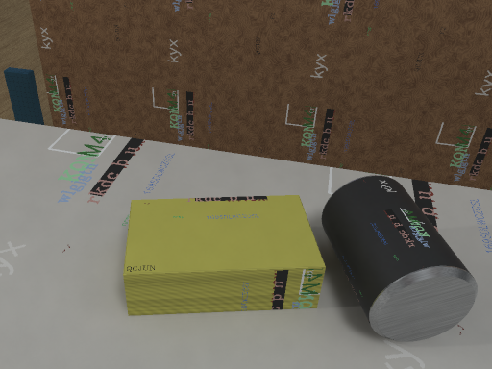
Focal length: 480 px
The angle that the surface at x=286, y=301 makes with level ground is 90°.
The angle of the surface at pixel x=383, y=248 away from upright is 53°.
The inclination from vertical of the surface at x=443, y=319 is 0°.
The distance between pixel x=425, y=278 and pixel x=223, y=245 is 13.7 centimetres.
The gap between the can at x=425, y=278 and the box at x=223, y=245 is 1.7 centimetres.
